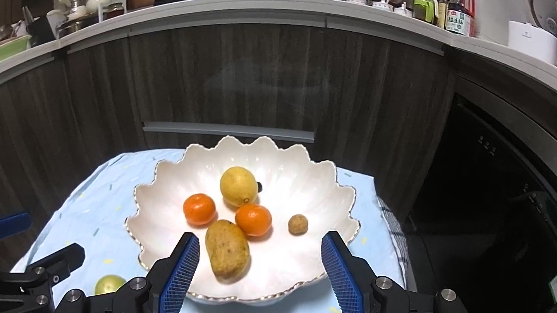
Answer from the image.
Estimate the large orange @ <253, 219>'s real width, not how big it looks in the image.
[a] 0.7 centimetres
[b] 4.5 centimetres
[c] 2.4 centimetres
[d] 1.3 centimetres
[b]
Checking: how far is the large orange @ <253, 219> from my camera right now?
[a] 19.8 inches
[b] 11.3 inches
[b]
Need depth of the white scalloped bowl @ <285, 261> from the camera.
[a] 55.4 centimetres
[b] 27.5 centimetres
[b]
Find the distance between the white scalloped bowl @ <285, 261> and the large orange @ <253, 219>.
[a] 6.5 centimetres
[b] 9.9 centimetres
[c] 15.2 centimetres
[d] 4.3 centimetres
[a]
